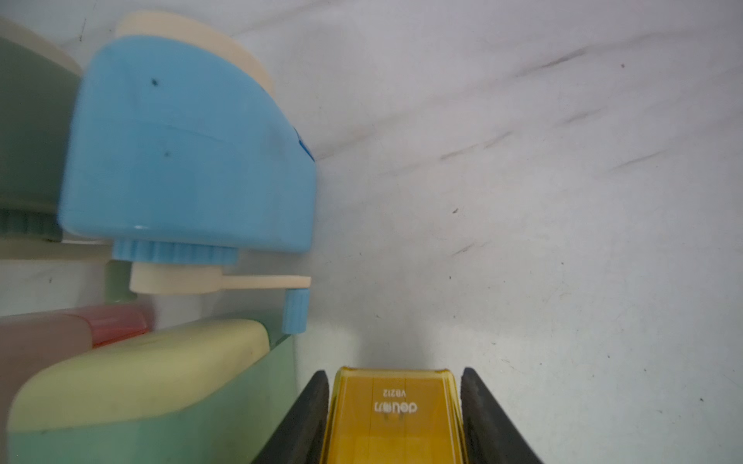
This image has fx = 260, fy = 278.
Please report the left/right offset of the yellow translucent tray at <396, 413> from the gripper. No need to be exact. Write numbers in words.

three millimetres right

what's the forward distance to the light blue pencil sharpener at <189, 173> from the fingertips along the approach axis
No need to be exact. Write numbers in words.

nine millimetres

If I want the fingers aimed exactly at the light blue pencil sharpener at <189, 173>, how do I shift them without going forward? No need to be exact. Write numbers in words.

fifty-four millimetres left, sixty-nine millimetres up

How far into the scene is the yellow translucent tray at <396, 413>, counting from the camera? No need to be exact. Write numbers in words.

seventy-three millimetres

